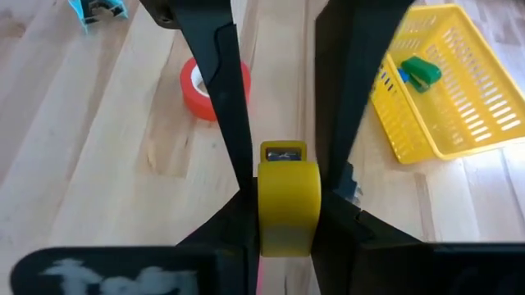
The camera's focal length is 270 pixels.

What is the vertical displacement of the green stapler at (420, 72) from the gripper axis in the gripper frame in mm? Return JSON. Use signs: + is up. {"up_mm": 30}
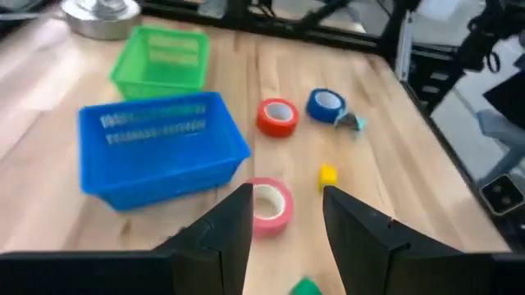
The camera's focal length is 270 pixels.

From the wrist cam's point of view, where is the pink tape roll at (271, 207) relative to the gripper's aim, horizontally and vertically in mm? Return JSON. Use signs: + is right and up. {"right_mm": -4, "up_mm": -110}
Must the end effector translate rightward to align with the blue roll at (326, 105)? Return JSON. {"answer": true}
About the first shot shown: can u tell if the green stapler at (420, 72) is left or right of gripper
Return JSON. {"answer": "right"}
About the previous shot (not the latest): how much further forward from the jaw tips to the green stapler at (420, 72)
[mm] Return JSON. {"answer_mm": 199}
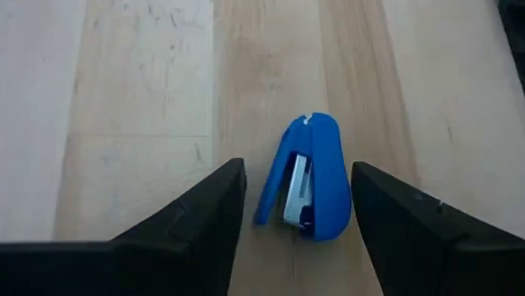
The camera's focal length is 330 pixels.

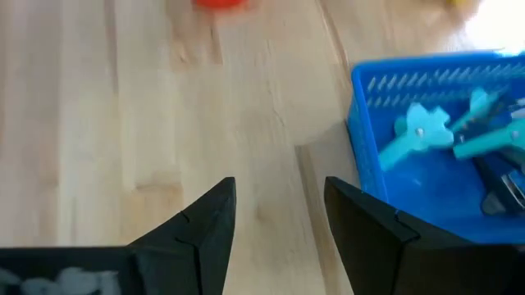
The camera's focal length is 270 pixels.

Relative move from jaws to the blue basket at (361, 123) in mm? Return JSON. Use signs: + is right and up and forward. {"right_mm": 47, "up_mm": 14, "forward_mm": 54}
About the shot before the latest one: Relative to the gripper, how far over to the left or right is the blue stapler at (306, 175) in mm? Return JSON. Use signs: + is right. {"right_mm": 2}
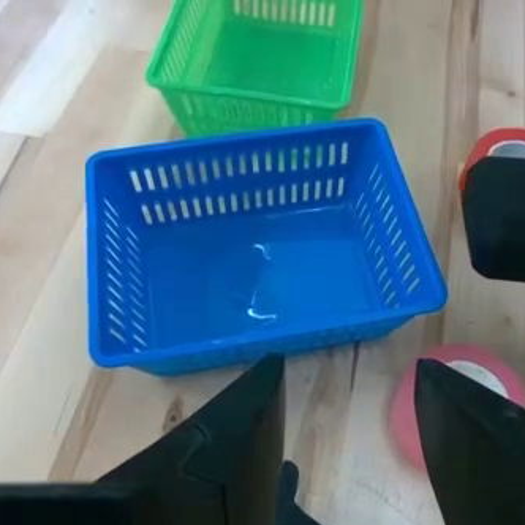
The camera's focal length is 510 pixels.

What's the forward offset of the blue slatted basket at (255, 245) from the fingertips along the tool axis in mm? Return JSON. {"answer_mm": 193}
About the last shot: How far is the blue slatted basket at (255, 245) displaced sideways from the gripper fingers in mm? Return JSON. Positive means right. {"right_mm": -40}
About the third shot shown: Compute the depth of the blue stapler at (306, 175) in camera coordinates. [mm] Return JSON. {"answer_mm": 106}
